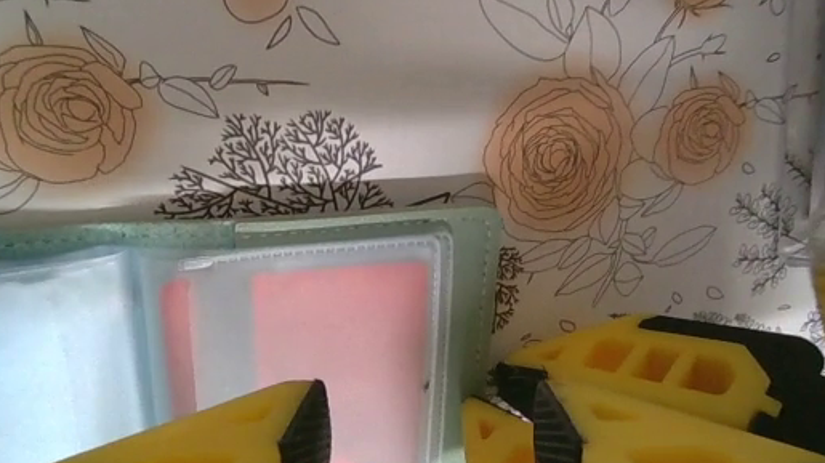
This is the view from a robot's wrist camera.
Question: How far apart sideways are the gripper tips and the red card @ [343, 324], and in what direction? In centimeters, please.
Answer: 1.9 left

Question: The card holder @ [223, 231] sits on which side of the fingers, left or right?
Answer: left

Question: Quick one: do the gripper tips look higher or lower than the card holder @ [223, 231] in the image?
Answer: lower

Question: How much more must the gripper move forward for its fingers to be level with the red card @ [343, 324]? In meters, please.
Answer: 0.038

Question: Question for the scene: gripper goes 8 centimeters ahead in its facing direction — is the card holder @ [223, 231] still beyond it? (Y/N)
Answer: N

